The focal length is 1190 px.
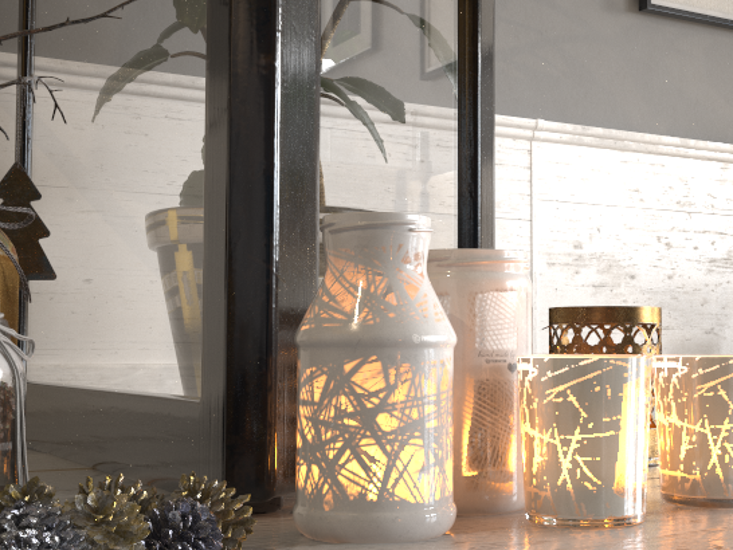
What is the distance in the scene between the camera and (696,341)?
2733 mm

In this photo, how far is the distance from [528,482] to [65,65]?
75 cm

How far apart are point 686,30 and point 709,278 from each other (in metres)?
0.59

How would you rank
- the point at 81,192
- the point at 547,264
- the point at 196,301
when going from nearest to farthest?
the point at 196,301 → the point at 81,192 → the point at 547,264

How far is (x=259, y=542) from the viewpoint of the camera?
64 cm

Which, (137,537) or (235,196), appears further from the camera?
(235,196)

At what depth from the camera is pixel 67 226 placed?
1.20 meters

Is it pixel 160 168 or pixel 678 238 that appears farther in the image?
pixel 678 238

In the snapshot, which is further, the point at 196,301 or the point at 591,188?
the point at 591,188

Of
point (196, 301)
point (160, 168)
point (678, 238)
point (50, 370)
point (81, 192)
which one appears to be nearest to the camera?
point (196, 301)

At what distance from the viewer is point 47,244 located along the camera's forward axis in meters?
1.27

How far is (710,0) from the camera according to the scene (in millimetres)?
2786

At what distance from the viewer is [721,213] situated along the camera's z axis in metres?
2.79

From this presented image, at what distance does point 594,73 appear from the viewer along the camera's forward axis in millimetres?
2638

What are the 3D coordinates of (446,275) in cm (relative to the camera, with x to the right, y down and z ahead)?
(5, 0, 74)

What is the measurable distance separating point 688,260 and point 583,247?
0.31m

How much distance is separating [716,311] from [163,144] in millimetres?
2087

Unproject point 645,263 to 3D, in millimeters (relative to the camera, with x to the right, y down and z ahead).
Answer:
(636, -26, 2673)

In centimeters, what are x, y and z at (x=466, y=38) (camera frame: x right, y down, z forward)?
(11, -26, 128)

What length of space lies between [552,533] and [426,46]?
590 mm

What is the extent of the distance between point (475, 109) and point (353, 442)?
0.71m

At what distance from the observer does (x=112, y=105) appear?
107cm

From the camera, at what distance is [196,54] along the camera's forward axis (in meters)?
0.88
